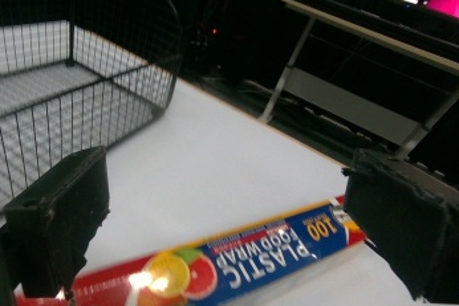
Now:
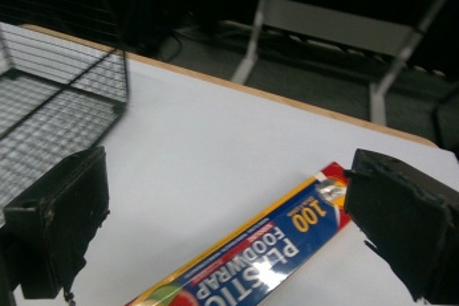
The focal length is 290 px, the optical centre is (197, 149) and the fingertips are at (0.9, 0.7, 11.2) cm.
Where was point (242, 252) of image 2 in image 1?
[259, 240]
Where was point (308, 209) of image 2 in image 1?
[321, 224]
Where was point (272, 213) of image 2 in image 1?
[289, 218]
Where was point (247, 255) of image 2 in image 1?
[264, 244]
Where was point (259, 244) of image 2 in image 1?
[275, 238]
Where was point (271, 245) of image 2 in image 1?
[286, 242]
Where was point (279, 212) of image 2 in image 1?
[295, 218]
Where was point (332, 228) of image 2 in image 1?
[341, 244]
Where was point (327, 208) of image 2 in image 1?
[338, 227]
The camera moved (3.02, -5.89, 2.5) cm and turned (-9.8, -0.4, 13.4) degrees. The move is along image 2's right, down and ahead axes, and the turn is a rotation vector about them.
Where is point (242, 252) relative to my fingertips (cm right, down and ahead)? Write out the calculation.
Match in image 1: (259, 240)
Lens distortion: small
Without the rotation = (259, 240) rotated by (9.8, 0.4, -13.4) degrees = (272, 172)
Parallax in y = 172 - 252 = -80 px
Pixels from centre = 172 - 149 = 23 px
Depth = (focal length * move down - pixels from centre * move ahead) / parallax = (290 * (-5.89) - 23 * 2.5) / (-80) = (-1708.1 - 57.5) / (-80) = -1765.6 / (-80) = 22.1 cm
Right of the camera = (x - centre x) * depth / focal length = (242 - 197) * 22.1 / 290 = 3.4 cm
Down from the camera = (y - centre y) * depth / focal length = (252 - 149) * 22.1 / 290 = 7.8 cm
Offset = (right, down, depth) - fingertips = (3.4, 7.8, 22.1) - (0.9, 0.7, 11.2) = (2.5, 7.1, 10.9) cm
Between the fingers? no
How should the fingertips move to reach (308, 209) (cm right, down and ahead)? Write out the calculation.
Match in image 1: (321, 224)
Lens distortion: small
Without the rotation = (321, 224) rotated by (9.8, 0.4, -13.4) degrees = (329, 143)
Parallax in y = 143 - 209 = -66 px
Pixels from centre = 143 - 149 = -6 px
Depth = (focal length * move down - pixels from centre * move ahead) / parallax = (290 * (-5.89) - (-6) * 2.5) / (-66) = (-1708.1 - (-15)) / (-66) = -1693.1 / (-66) = 25.7 cm
Right of the camera = (x - centre x) * depth / focal length = (308 - 197) * 25.7 / 290 = 9.8 cm
Down from the camera = (y - centre y) * depth / focal length = (209 - 149) * 25.7 / 290 = 5.3 cm
Offset = (right, down, depth) - fingertips = (9.8, 5.3, 25.7) - (0.9, 0.7, 11.2) = (8.9, 4.6, 14.5) cm
Between the fingers? no
